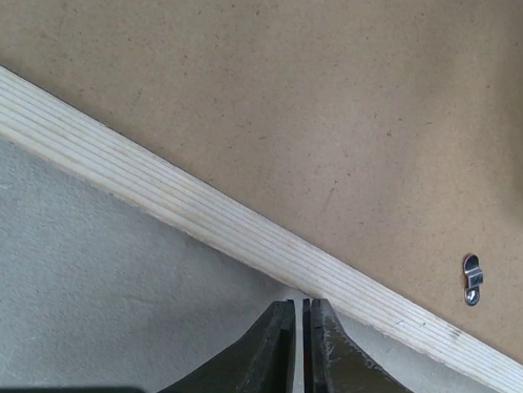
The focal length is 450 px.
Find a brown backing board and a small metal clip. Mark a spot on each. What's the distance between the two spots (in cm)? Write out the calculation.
Brown backing board: pixel (362, 101), depth ≈ 15.3 cm
Small metal clip: pixel (474, 274), depth ≈ 18.5 cm
Difference in the image plane ≈ 7.8 cm
Depth difference = 18.5 − 15.3 = 3.2 cm
Total distance = √(difference in the image plane² + depth difference²) = √(7.8² + 3.2²) = 8.4 cm
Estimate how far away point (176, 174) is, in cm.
12.4
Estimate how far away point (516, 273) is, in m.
0.198
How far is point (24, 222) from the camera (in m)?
0.126
